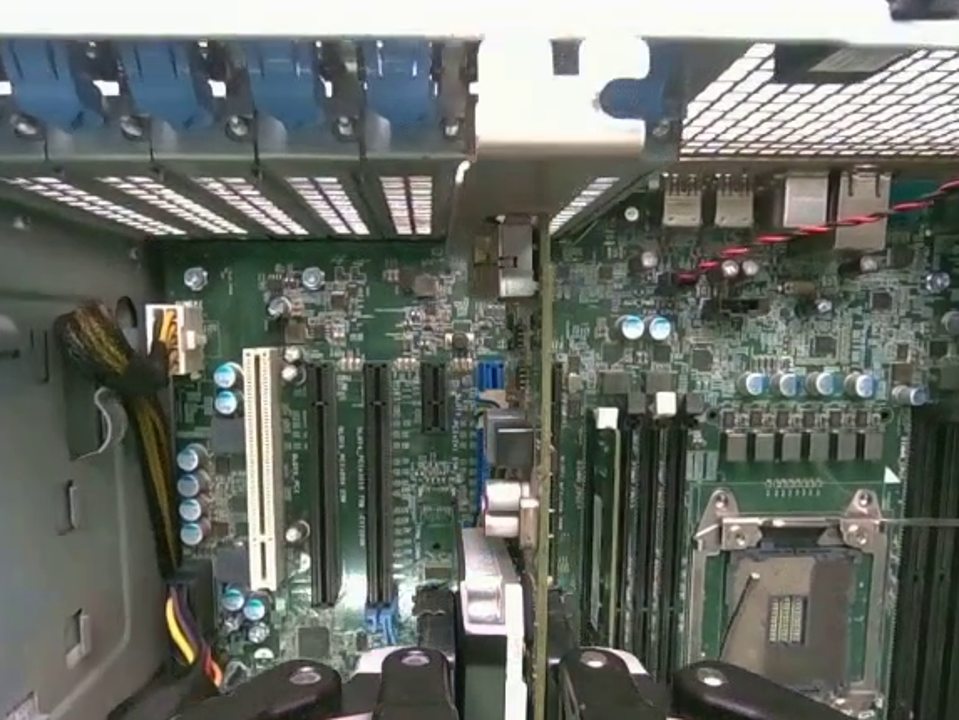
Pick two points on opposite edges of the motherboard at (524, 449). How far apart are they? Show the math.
Actual size ≈ 27.6 cm
Endpoints: (176, 440), (911, 459)
Apparent size = √((911 − 176)² + (459 − 440)²) = 735 px
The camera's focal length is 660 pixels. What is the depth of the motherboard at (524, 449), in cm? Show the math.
Distance = focal length × actual size / apparent size = 660 × 27.6 / 735 = 24.8 cm
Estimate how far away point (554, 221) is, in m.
0.200
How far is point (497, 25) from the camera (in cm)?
8.6
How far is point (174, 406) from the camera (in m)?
0.239
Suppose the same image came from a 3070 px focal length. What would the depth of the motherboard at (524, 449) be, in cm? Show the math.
Distance = focal length × actual size / apparent size = 3070 × 27.6 / 735 = 115.3 cm
